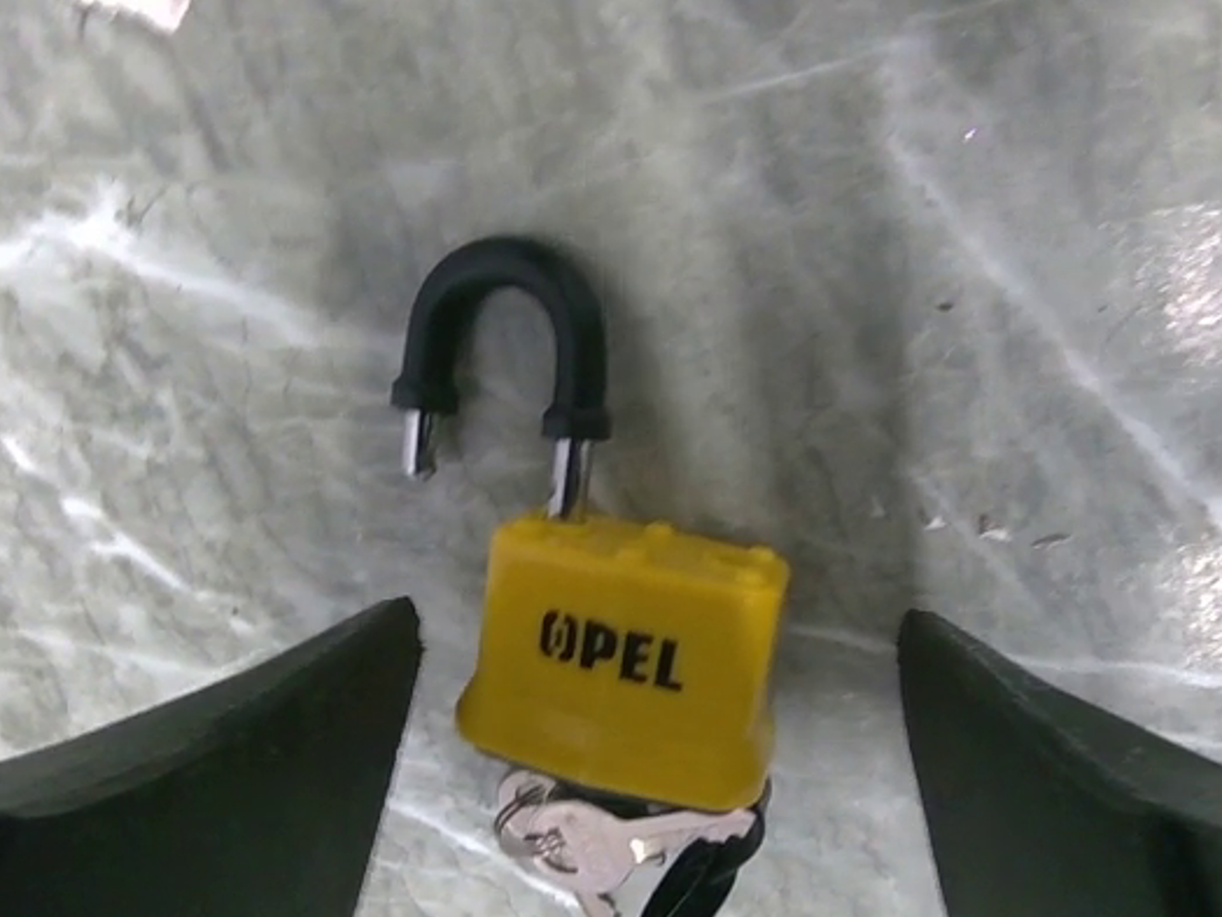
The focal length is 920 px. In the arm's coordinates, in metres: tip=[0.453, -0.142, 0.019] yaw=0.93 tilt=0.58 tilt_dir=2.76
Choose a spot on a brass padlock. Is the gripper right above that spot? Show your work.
Brass padlock: at (628, 633)
Spot straight below the gripper: (658, 632)
Offset right in the picture ≈ -0.001 m
Offset up in the picture ≈ 0.007 m
Picture right, in the arm's axes = (cos(yaw), sin(yaw)) = (cos(0.93), sin(0.93)) = (0.598, 0.802)
Picture up, in the arm's axes = (-sin(yaw), cos(yaw)) = (-0.802, 0.598)
Move = offset right · picture right + offset up · picture up = -0.001 · (0.598, 0.802) + 0.007 · (-0.802, 0.598) = (-0.006, 0.003) m
Goal = tip + move = (0.453, -0.142) + (-0.006, 0.003) = (0.447, -0.139) m
Length of the move = √((-0.006)² + 0.003²) = 0.007 m
Lined up (within 0.02 m)? 0.007 < 0.02, so yes
